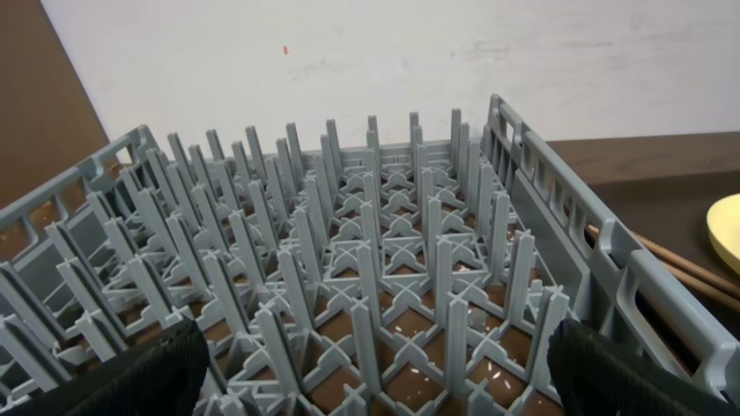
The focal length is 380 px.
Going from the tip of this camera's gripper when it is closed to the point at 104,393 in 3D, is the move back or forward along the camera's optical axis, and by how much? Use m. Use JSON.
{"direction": "back", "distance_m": 0.032}

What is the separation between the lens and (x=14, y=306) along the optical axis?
0.974 feet

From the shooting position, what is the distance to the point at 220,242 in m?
0.40

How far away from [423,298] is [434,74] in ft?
1.19

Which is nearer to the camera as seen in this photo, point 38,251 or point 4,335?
point 4,335

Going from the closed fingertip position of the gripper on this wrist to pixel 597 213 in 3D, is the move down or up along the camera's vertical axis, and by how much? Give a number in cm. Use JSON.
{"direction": "up", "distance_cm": 3.1}

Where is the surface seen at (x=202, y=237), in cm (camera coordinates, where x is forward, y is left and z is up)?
(41.2, 18.7, -3.2)

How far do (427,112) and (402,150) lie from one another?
76mm

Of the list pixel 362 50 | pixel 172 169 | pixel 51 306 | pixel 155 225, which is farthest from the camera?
pixel 362 50

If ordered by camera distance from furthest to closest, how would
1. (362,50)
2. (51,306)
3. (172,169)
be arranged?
(362,50) → (172,169) → (51,306)

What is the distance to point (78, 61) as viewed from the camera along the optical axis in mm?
591

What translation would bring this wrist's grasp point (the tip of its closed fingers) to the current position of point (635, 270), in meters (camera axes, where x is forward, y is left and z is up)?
(0.116, -0.150, -0.002)

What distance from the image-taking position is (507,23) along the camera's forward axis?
514mm

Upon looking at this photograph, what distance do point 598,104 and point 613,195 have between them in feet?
0.65

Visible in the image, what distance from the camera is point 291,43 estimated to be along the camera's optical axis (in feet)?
1.81

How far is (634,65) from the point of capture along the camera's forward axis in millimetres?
528

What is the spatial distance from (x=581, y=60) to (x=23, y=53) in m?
0.79

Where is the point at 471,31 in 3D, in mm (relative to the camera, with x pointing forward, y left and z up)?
(523, -137, 248)

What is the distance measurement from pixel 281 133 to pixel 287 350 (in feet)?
1.50

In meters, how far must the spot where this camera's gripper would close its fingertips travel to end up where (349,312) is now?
0.23

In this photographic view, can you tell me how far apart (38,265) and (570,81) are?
67.9 centimetres

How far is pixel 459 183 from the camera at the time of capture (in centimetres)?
47.5

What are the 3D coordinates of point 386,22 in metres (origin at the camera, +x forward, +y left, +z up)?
(0.526, -0.019, 0.262)

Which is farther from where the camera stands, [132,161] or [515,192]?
[132,161]

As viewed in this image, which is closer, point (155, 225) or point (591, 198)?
point (591, 198)

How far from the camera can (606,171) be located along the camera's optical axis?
1.598 ft

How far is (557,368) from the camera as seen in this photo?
8.8 centimetres
